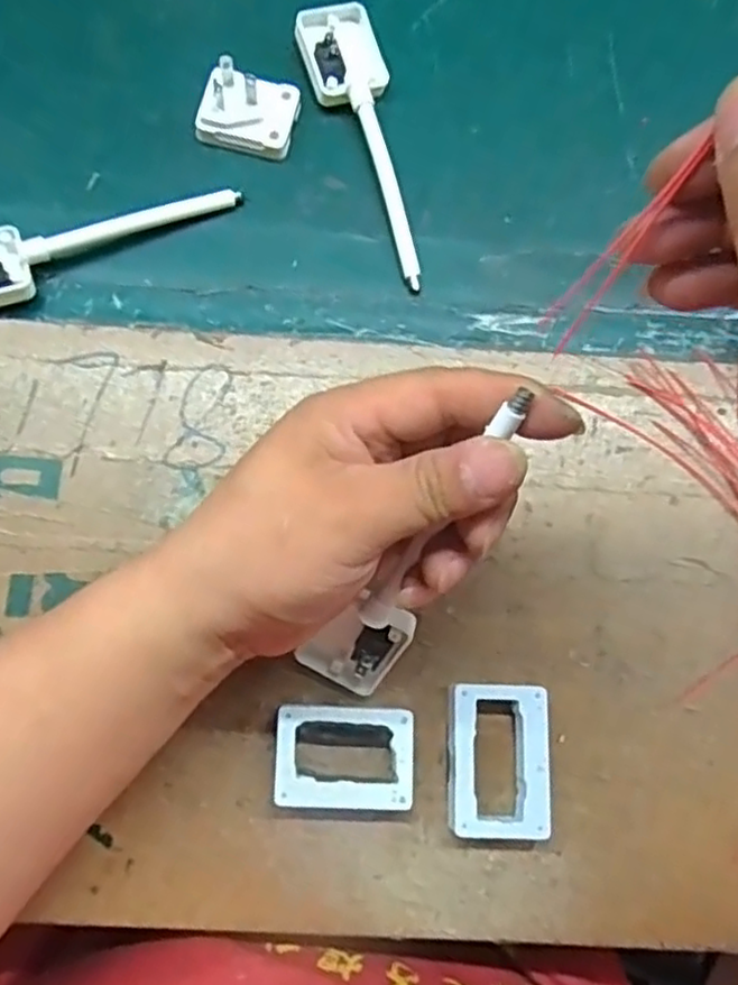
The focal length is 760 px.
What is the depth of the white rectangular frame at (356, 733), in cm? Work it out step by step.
Endpoints: (274, 758), (413, 758)
Physical size ~ 5.9 cm
Size in pixels = 413 - 274 = 139 px
Distance from the camera = focal length * physical size / size in pixels = 760 * 5.9 / 139 = 32.3 cm
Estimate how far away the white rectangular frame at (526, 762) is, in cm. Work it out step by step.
Endpoints: (500, 684), (500, 841)
Physical size ~ 6.6 cm
Size in pixels = 841 - 684 = 157 px
Distance from the camera = focal length * physical size / size in pixels = 760 * 6.6 / 157 = 31.9 cm
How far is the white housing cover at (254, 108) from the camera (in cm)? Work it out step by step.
Endpoints: (202, 94), (295, 122)
Physical size ~ 5.0 cm
Size in pixels = sqrt((295 - 202)**2 + (122 - 94)**2) = 97 px
Distance from the camera = focal length * physical size / size in pixels = 760 * 5.0 / 97 = 39.2 cm
